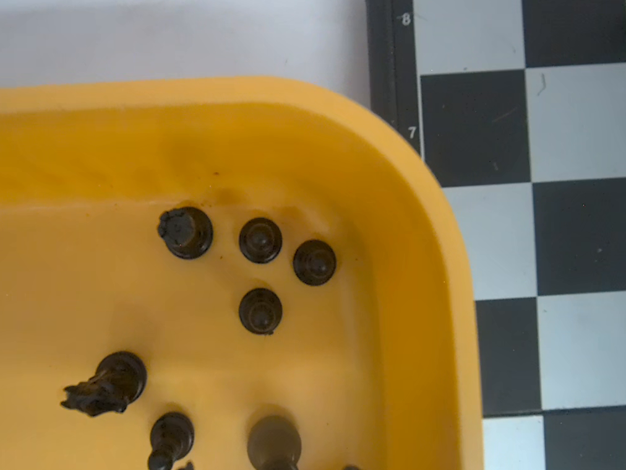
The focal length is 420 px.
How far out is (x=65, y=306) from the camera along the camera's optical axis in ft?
0.472

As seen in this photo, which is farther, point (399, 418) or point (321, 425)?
point (321, 425)

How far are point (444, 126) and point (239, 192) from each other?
0.238 ft

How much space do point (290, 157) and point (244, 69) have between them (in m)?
0.055

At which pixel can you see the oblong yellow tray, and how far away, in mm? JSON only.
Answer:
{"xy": [65, 113], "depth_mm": 90}

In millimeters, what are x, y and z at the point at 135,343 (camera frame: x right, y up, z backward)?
(-66, -38, -146)

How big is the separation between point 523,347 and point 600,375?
2.7 cm

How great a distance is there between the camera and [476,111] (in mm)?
148

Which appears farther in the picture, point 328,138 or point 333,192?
point 333,192

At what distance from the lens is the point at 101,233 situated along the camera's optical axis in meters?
0.146

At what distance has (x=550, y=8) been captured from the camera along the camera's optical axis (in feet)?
0.499

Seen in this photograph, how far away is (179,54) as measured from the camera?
15.7 centimetres

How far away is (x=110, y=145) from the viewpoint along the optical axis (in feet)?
0.356

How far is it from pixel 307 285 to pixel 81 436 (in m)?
0.099

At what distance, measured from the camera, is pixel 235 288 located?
0.151 metres

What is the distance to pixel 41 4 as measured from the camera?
0.497ft

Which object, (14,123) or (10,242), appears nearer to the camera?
(14,123)

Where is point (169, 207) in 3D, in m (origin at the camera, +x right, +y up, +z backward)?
(-0.054, 0.009, -0.150)

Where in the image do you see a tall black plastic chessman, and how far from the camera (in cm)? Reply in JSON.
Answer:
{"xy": [274, 455], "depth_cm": 13.6}
